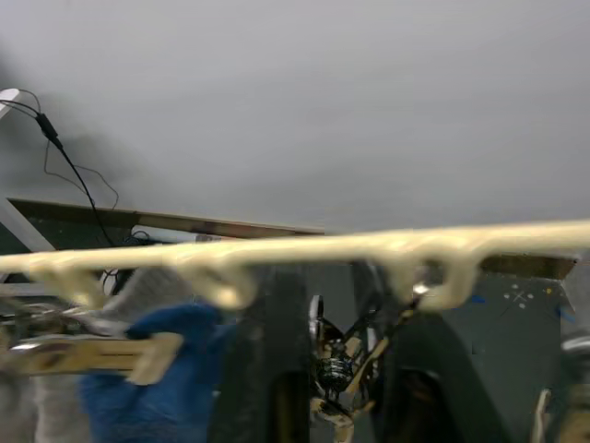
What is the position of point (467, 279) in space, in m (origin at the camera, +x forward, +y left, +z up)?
(0.068, -0.033, -0.012)

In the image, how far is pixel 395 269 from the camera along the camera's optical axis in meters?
0.07

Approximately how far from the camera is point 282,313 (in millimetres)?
67

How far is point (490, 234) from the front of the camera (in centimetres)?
7.0

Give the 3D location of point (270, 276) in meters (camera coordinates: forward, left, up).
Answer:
(0.073, 0.005, -0.012)

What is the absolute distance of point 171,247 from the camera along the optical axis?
79mm

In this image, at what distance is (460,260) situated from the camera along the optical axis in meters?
0.07

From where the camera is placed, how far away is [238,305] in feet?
0.24

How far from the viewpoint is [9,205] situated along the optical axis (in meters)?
0.89

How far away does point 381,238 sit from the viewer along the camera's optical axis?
7.0 cm

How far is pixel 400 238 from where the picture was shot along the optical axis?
0.228 feet

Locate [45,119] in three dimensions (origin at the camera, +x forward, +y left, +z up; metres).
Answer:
(0.846, 0.597, 0.234)
